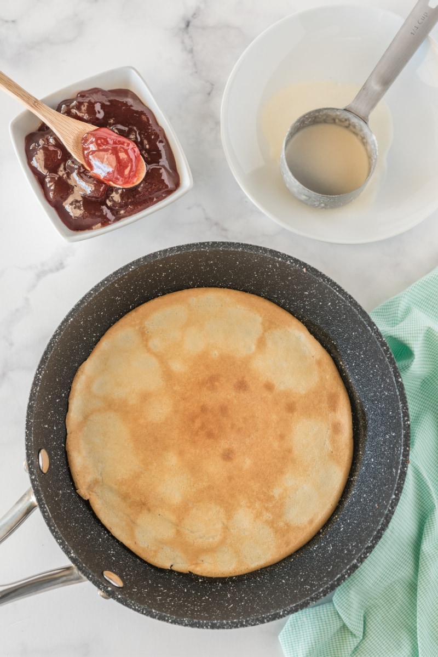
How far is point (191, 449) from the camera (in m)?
0.783
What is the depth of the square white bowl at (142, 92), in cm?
77.8
